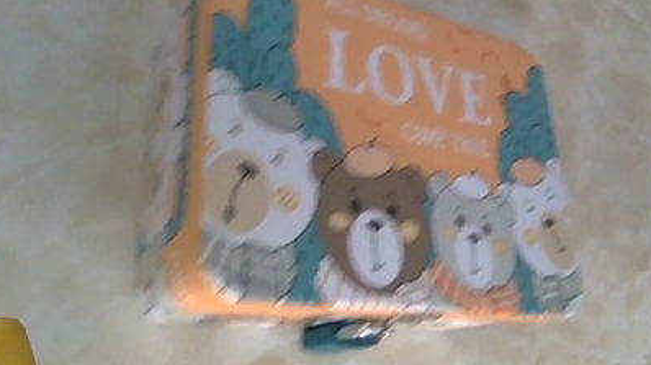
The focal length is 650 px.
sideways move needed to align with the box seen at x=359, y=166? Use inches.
0.1 to the right

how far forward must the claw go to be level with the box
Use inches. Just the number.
5.3

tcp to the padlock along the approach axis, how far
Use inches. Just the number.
4.8

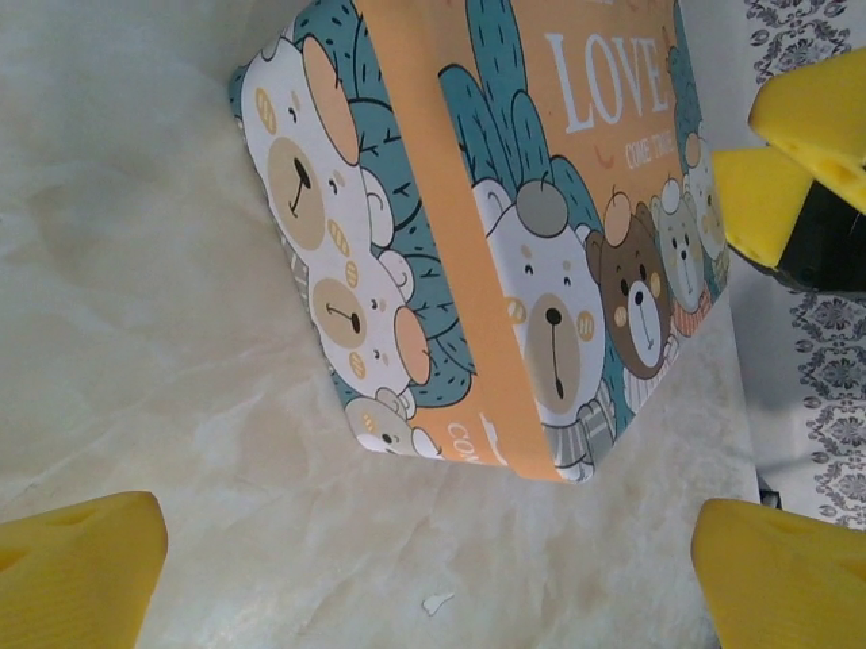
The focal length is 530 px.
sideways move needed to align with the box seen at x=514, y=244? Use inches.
0.7 to the right

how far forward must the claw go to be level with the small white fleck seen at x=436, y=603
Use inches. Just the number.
2.3

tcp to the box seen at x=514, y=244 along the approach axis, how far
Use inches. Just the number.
1.6

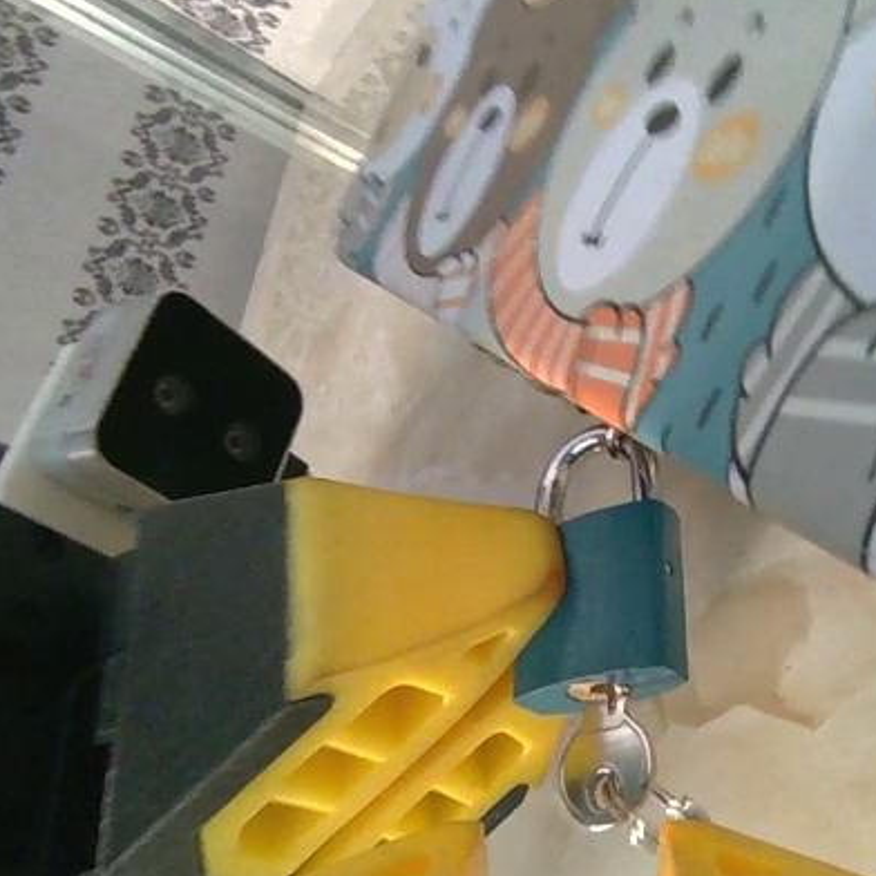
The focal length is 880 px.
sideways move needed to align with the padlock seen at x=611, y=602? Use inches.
0.2 to the right

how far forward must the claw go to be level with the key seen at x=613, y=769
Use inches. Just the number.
0.8

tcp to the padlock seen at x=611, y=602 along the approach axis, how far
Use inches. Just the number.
1.2

